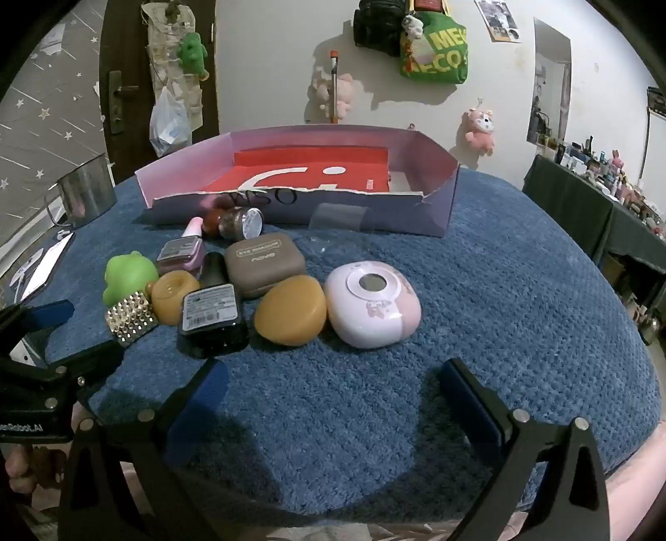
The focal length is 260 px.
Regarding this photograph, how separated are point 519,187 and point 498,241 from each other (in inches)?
56.51

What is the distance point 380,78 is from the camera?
916 millimetres

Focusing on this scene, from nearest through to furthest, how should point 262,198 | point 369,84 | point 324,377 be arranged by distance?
point 324,377 → point 262,198 → point 369,84

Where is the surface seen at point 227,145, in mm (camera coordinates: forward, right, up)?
(352, -178, 241)

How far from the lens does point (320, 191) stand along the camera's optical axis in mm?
181

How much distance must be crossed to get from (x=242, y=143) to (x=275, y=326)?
38.4cm

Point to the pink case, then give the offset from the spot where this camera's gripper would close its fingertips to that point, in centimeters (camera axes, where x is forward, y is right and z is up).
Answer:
(372, 304), offset (-1.4, 1.7, 3.0)

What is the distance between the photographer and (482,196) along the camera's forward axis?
1.004 feet

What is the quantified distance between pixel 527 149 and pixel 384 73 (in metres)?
0.889

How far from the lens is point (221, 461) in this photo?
0.260 feet

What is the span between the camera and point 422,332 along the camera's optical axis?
0.130 meters

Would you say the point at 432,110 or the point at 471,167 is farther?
the point at 471,167

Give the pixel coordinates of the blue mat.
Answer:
(499, 312)

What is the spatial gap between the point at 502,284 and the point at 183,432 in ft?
0.673

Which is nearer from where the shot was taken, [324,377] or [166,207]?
[324,377]

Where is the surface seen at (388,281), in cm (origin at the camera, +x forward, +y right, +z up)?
(12.6, 2.8, 0.4)

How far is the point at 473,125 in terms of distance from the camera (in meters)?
0.931

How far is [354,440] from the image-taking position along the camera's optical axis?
3.52 inches

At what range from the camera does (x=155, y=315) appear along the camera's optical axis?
0.129 m
